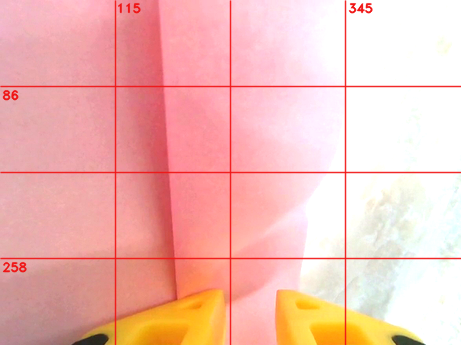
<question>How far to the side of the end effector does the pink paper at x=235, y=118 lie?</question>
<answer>0.003 m to the left.</answer>
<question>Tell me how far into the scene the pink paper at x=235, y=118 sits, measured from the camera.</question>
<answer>Approx. 0.077 m.</answer>
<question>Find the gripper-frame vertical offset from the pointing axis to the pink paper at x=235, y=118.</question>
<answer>0.054 m up.</answer>
